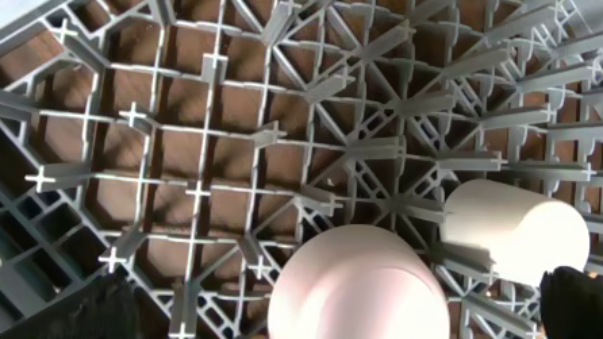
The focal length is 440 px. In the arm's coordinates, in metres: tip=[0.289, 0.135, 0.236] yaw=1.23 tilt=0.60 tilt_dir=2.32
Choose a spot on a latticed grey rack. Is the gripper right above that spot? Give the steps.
Latticed grey rack: pixel (207, 99)
Spot straight below the gripper: (231, 205)
Offset right in the picture: about -0.019 m
Offset up in the picture: about 0.078 m
Picture right, in the arm's axes = (cos(yaw), sin(yaw)) = (cos(1.23), sin(1.23)) = (0.334, 0.942)
Picture up, in the arm's axes = (-sin(yaw), cos(yaw)) = (-0.942, 0.334)
Move = offset right * picture right + offset up * picture up = -0.019 * (0.334, 0.942) + 0.078 * (-0.942, 0.334) = (-0.080, 0.008) m
Target = tip + move = (0.289, 0.135) + (-0.080, 0.008) = (0.209, 0.143) m
Distance to move = sqrt((-0.080)^2 + 0.008^2) = 0.080 m
Lined up (within 0.02 m)? 0.080 >= 0.02, so no
